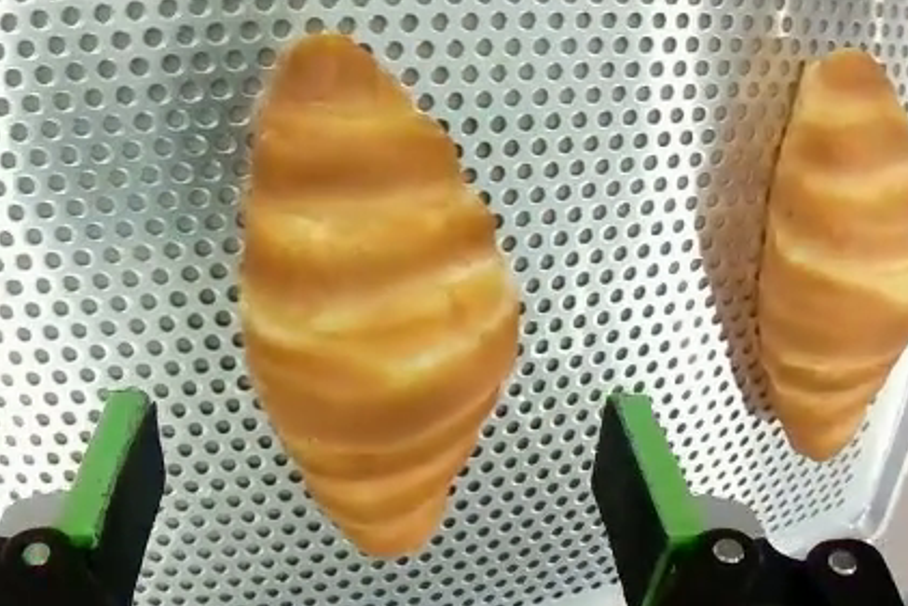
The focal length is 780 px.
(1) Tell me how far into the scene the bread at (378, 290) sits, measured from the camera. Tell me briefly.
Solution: Relative to the camera, the bread at (378, 290) sits at a depth of 16.7 centimeters.
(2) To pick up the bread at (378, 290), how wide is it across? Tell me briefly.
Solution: Measured across, the bread at (378, 290) comes to 6.4 centimeters.
